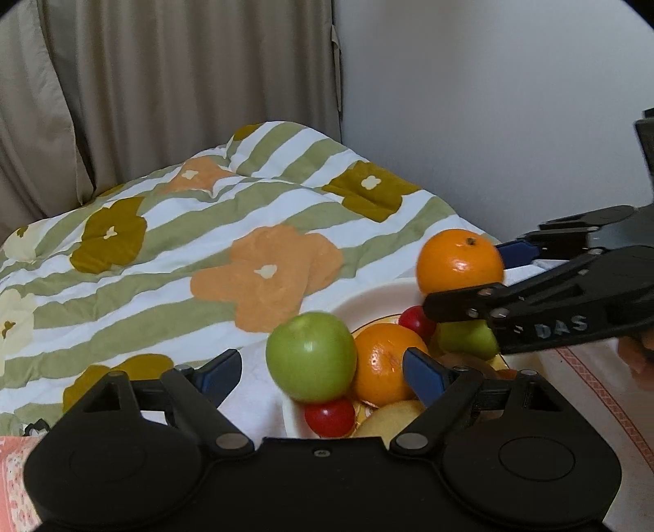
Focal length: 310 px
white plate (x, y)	(x=370, y=297)
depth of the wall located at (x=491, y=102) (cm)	59.9
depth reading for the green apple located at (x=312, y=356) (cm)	16.1
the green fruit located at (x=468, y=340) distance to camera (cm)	19.1
